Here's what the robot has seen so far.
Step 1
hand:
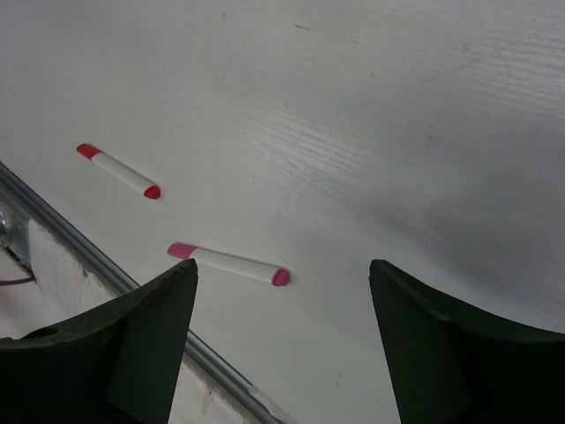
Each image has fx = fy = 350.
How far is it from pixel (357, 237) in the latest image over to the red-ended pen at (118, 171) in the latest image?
236 millimetres.
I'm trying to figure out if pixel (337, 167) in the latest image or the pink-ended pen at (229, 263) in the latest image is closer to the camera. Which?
Pixel (337, 167) in the latest image.
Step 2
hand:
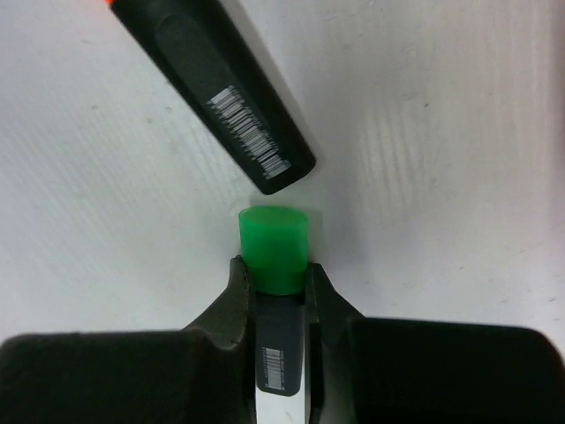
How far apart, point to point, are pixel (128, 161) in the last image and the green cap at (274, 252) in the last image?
65 millimetres.
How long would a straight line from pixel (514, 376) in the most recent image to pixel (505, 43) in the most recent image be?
104 millimetres.
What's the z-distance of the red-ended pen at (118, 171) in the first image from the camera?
322 millimetres.
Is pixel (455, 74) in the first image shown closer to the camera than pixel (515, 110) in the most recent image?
No.
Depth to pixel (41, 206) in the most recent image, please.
146 millimetres.
